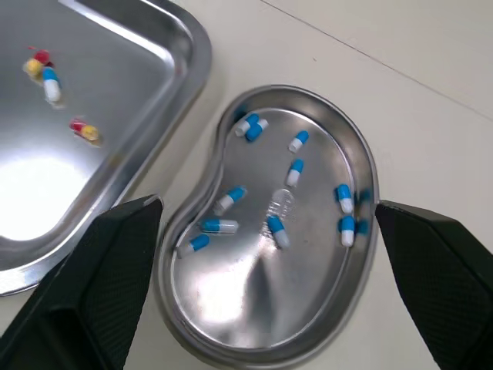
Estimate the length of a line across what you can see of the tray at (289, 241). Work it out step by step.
True size: about 12.0 cm
Endpoints: (193, 193), (365, 280)
Apparent size = sqrt((365 - 193)^2 + (280 - 193)^2) = 193 px
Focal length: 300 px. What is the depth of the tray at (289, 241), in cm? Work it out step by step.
Depth = focal length * true size / apparent size = 300 * 12.0 / 193 = 18.7 cm
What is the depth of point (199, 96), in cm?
22.3
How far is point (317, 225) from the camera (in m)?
0.212
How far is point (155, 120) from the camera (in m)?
0.195
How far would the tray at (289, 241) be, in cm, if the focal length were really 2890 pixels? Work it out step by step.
Depth = focal length * true size / apparent size = 2890 * 12.0 / 193 = 179.7 cm
